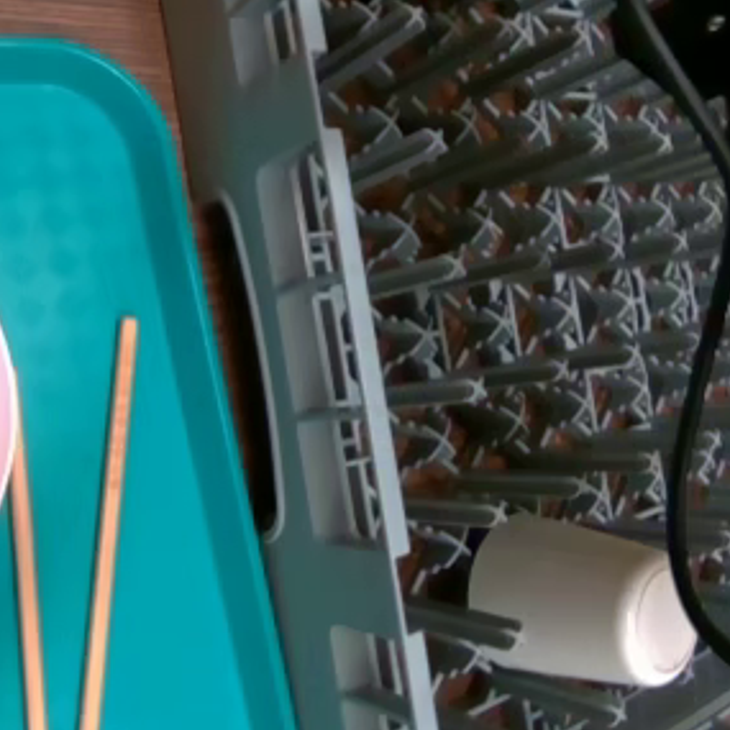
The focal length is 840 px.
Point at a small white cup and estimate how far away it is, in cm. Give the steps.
Location: (564, 577)
Edges: (567, 675), (600, 533)
Size in pixels = sqrt((600 - 567)**2 + (675 - 533)**2) = 146 px
Real size ~ 6.5 cm
Depth = focal length * real size / size in pixels = 840 * 6.5 / 146 = 37.4 cm
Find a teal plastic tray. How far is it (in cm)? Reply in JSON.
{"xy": [1, 129], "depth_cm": 33.9}
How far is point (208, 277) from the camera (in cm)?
37.9
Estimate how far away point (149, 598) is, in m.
0.35
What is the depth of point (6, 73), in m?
0.34
